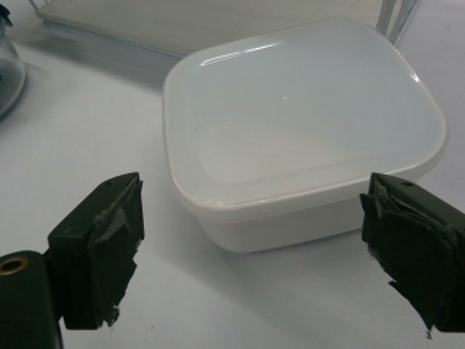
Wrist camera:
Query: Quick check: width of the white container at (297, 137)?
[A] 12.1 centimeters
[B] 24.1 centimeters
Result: A
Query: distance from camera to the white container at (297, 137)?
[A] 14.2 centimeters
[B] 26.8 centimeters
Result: A
